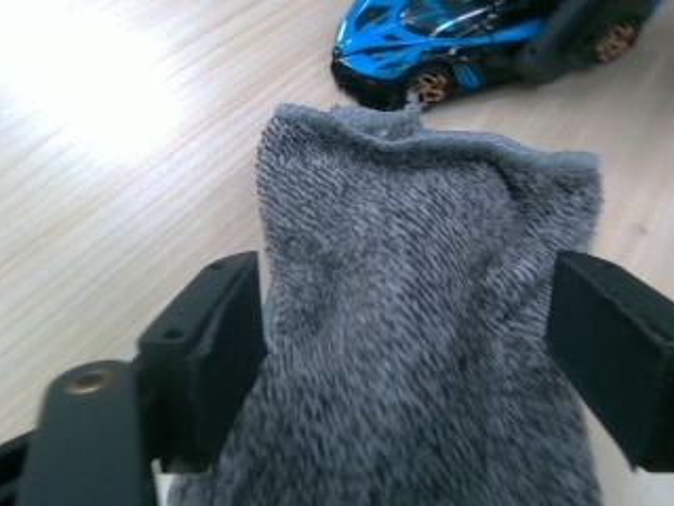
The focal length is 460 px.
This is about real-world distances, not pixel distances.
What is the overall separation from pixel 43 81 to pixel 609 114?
261 millimetres

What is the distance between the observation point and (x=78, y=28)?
24.0cm

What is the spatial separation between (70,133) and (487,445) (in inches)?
7.95

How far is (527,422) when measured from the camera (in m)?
0.096

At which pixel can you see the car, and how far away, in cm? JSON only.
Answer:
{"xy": [441, 43], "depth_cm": 19.2}

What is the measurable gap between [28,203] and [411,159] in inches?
5.80

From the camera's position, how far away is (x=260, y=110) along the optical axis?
20.6cm

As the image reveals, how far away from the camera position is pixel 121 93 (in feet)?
0.700

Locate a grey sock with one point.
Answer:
(420,317)

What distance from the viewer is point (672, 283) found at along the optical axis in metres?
0.154

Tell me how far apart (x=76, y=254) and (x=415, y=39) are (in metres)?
0.159

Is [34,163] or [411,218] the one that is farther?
[34,163]

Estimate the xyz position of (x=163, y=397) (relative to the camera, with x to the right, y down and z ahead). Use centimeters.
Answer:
(-2.6, 2.1, 6.9)

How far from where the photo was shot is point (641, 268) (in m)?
0.158

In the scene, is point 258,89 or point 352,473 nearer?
point 352,473

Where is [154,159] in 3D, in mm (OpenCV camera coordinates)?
(-75, -39, 192)

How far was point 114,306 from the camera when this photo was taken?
157 mm

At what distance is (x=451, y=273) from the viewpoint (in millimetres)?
122

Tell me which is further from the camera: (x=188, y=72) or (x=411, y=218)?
(x=188, y=72)
